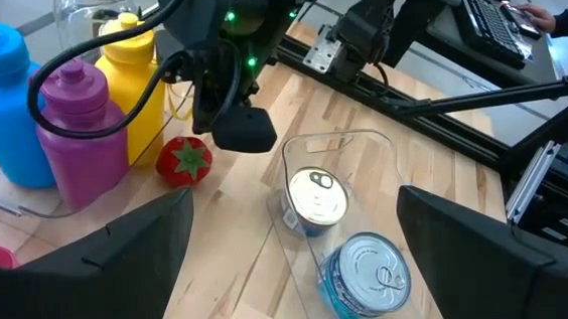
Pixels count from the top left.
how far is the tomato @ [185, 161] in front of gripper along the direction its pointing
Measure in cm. approximately 26 cm
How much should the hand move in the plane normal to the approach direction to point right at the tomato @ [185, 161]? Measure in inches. left: 4 in, down: 4 in
